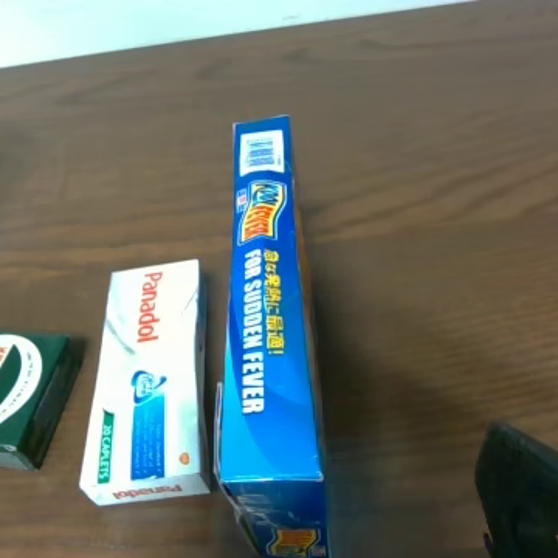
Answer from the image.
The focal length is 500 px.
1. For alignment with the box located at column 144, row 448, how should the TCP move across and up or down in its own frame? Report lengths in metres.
To center the box located at column 144, row 448 on the tool axis, the gripper moves 0.035 m left and 0.081 m down.
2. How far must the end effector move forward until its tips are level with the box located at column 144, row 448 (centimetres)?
Looks like 8.8 cm.
